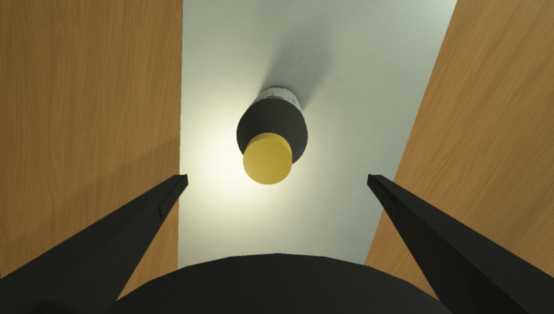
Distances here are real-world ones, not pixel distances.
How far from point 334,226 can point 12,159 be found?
46.5 cm

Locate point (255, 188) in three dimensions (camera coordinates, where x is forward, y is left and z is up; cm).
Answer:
(35.9, 3.1, -4.4)

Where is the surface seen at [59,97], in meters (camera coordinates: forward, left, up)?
(0.324, 0.275, 0.075)

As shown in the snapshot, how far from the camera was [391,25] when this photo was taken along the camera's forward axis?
11.14 inches

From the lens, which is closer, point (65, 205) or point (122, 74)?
point (122, 74)

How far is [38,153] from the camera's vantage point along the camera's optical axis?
35.2 centimetres

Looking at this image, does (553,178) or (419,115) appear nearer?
(419,115)

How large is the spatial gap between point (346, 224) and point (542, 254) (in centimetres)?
29.9

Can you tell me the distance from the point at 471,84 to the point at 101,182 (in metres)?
0.498

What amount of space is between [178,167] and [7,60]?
0.770 ft

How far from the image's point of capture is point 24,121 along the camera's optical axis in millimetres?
336

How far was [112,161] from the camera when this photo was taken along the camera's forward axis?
1.157 feet

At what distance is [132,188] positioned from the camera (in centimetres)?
36.6

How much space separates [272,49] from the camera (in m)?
0.295

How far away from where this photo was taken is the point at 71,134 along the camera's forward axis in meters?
0.341

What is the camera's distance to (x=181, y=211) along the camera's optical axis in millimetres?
377

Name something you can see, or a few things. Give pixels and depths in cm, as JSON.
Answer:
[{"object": "bottle", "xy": [272, 148], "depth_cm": 15.1}]
